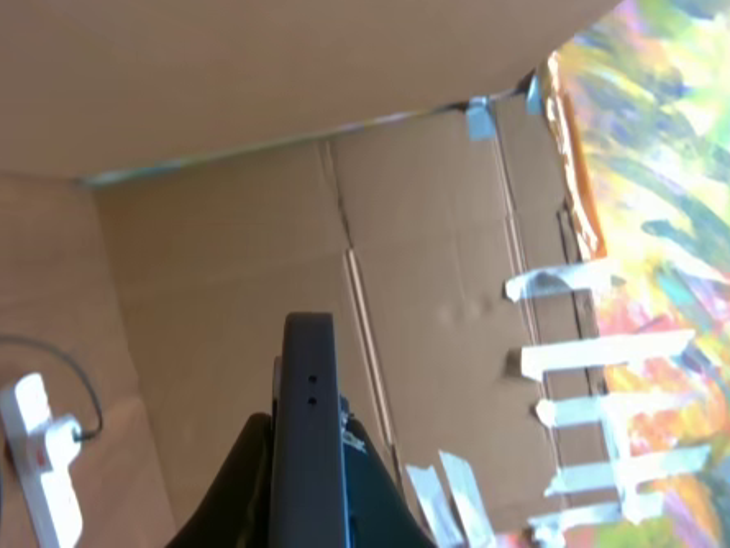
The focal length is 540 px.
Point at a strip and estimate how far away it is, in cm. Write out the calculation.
Pixel: (624, 348)
Endpoints: (523, 364), (687, 344)
Size in pixels = √((687 − 523)² + (364 − 344)²) = 165 px
Actual size ≈ 30.6 cm
Depth = focal length × actual size ÷ size in pixels = 540 × 30.6 ÷ 165 = 100.1 cm
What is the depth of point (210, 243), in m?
0.965
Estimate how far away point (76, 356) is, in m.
0.778
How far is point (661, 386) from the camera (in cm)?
97.7
